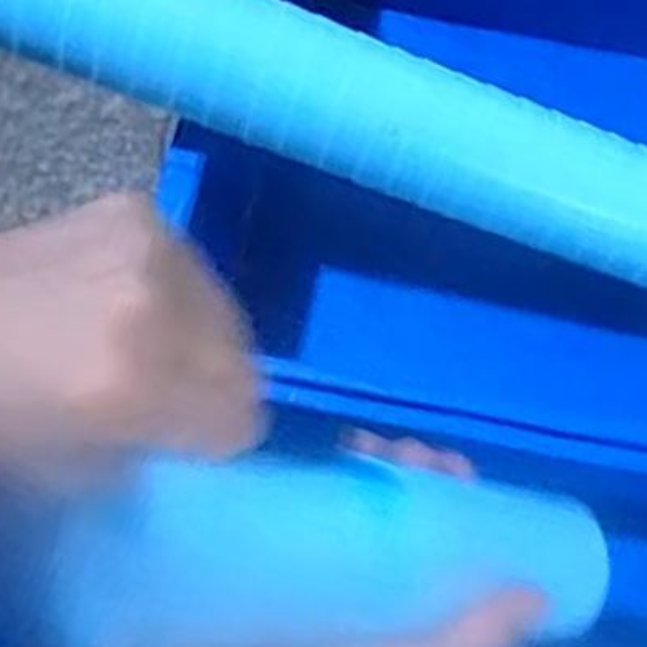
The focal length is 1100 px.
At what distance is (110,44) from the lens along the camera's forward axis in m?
0.493

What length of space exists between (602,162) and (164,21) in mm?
201

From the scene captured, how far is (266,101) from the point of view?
0.498 m

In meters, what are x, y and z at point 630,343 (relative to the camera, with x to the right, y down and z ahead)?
(0.164, 0.010, 0.577)

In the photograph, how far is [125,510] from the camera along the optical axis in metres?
0.353

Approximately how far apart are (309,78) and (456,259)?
0.138 meters

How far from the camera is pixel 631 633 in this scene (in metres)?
0.532

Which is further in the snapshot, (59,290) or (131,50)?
(131,50)

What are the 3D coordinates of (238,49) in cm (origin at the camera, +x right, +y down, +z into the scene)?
(-3.4, -11.4, 49.3)

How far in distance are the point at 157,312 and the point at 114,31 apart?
22.6 cm

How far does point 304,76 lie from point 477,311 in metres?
0.167

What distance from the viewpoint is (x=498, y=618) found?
35.0cm

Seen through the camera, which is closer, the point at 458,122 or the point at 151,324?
the point at 151,324

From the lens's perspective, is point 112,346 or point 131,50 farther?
point 131,50

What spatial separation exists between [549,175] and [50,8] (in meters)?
0.223

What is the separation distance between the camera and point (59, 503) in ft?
1.148

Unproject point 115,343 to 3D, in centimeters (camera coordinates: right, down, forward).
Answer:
(-5.4, 0.6, 29.8)

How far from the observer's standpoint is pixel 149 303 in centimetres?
30.2

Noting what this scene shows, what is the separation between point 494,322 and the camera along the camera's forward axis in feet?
1.950

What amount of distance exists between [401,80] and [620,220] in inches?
4.74

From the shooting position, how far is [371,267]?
0.603 m
